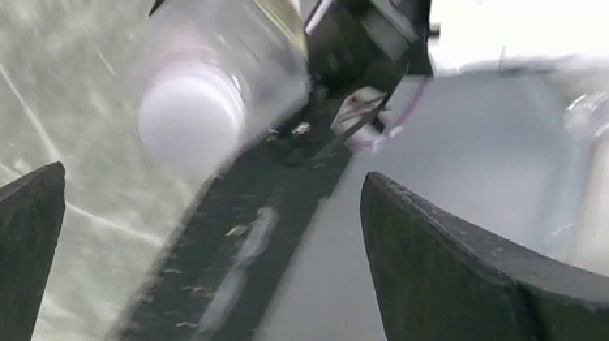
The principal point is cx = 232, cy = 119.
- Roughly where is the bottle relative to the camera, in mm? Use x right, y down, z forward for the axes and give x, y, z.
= (-6, -21, 206)
